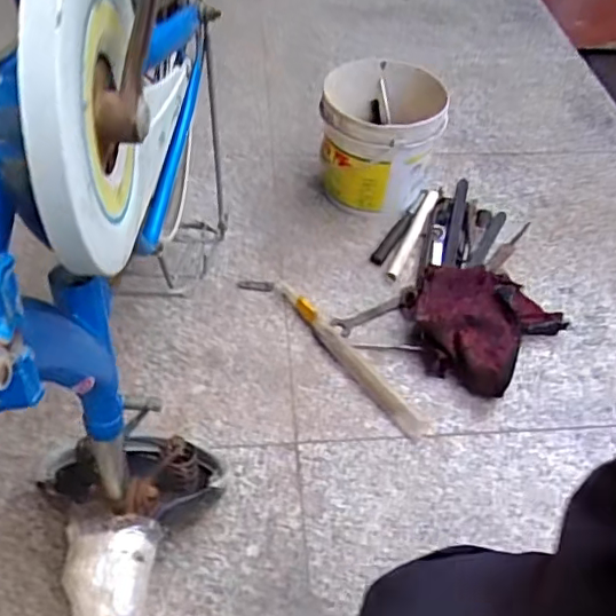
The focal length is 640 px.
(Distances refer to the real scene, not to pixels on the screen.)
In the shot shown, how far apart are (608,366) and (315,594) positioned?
20.45 inches

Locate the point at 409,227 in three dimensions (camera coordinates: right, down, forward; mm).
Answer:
(166, -132, 1055)

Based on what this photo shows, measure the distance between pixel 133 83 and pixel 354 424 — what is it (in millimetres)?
584

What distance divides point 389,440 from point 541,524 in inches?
7.98

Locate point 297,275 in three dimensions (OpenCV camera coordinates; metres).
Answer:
(-0.017, -0.051, 1.010)

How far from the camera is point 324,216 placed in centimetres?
108.5

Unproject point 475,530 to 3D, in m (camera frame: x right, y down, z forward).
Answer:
(0.197, 0.261, 0.745)

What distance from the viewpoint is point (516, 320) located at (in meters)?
0.88

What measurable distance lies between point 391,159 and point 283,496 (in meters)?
0.52

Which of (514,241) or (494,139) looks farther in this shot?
(494,139)

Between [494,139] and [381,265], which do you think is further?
[494,139]

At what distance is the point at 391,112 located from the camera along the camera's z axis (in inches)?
43.53

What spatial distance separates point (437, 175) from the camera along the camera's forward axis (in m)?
1.13

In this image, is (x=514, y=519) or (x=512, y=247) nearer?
(x=514, y=519)

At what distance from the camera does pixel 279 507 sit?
76.2 centimetres

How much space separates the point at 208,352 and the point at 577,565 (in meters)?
0.64

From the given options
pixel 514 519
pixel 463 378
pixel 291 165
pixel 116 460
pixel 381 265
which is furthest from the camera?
pixel 291 165

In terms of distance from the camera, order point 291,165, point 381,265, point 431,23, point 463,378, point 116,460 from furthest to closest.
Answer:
point 431,23
point 291,165
point 381,265
point 463,378
point 116,460

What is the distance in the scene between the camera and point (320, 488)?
2.551 feet

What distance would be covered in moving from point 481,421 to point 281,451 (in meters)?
0.27

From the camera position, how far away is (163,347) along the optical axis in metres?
0.91

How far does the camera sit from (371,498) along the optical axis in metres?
0.77

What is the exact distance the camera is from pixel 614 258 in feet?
3.38
